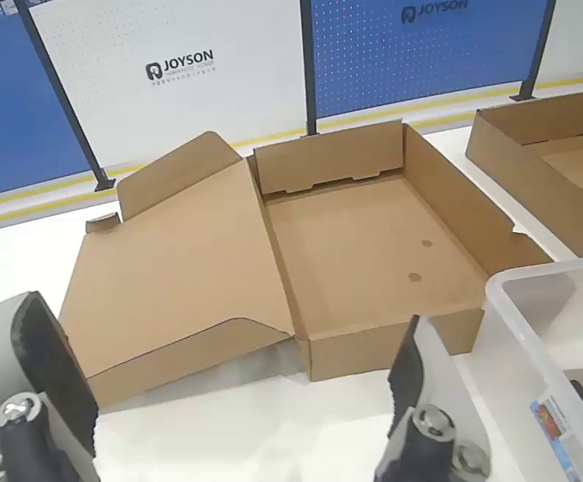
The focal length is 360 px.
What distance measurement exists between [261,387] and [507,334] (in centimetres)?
18.9

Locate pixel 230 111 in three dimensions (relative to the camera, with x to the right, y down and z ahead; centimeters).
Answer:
(-39.3, -83.2, 238.7)

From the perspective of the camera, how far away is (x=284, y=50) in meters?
2.25

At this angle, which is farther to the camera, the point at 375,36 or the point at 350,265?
the point at 375,36

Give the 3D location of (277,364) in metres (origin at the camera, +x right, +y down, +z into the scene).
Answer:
(-0.012, 0.114, 0.322)

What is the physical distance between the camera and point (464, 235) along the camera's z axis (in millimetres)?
426

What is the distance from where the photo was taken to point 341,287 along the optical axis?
389 mm

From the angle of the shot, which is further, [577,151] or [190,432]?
[577,151]

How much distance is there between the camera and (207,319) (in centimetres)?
30.6

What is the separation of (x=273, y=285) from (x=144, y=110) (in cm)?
229.4

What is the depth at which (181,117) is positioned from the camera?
7.613 ft

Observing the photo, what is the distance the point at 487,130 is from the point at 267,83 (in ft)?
6.71

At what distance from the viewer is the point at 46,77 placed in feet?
6.46

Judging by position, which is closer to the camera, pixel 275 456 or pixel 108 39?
pixel 275 456

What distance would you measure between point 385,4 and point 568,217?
7.373 ft

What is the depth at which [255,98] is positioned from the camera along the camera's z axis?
237.9 cm

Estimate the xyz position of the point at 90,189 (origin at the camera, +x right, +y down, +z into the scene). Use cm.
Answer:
(-136.7, -37.1, 229.7)

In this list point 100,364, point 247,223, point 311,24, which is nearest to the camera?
point 100,364

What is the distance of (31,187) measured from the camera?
230.3cm

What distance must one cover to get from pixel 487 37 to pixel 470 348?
271.0 cm

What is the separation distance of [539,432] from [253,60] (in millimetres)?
2368

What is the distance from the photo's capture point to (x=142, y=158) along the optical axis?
94.86 inches

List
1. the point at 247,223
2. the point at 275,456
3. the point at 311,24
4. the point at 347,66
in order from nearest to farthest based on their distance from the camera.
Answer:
1. the point at 275,456
2. the point at 247,223
3. the point at 311,24
4. the point at 347,66
